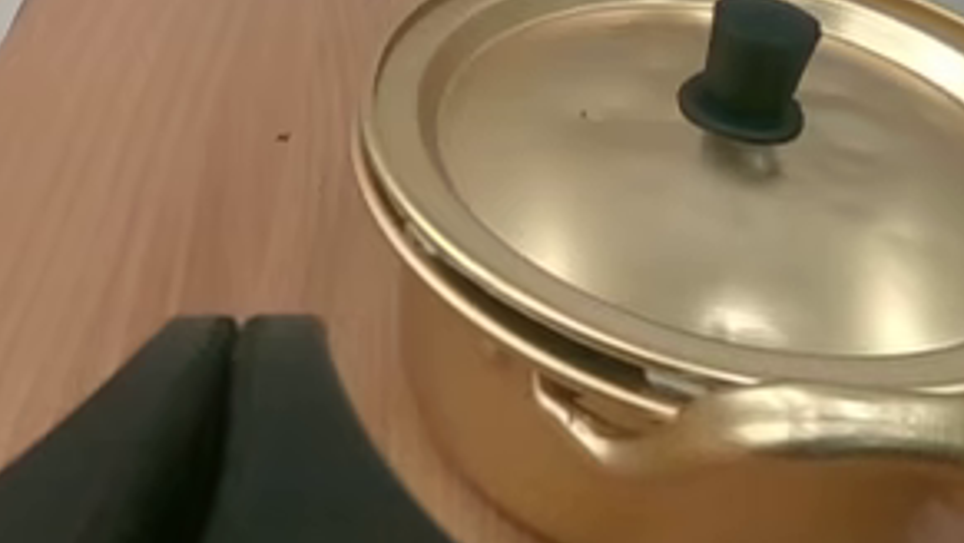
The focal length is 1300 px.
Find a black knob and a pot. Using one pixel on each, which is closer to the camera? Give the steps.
Black knob: at (753, 67), depth: about 27.1 cm
Pot: at (747, 283), depth: about 24.5 cm
Comparison: 24.5 < 27.1
Answer: pot
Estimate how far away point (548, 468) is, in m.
0.26
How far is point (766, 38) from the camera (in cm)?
26.8
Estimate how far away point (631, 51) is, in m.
0.32
